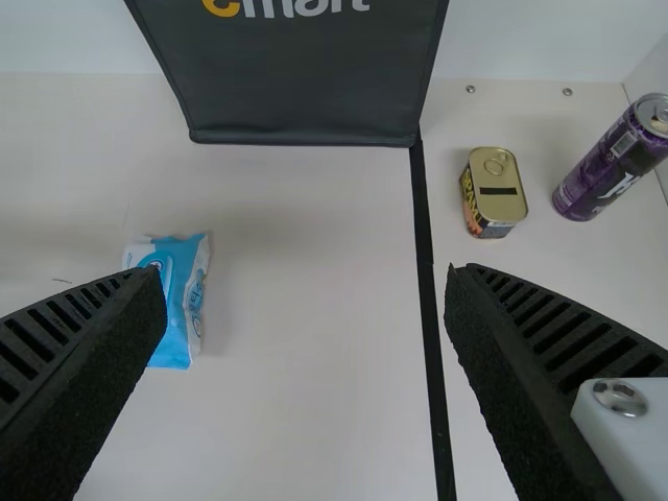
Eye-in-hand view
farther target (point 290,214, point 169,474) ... Point 290,214
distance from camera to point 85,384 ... 7.5 cm
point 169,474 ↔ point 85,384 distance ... 37.5 cm
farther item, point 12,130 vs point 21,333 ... Point 12,130
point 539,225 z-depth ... 49.9 cm
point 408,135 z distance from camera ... 53.6 cm
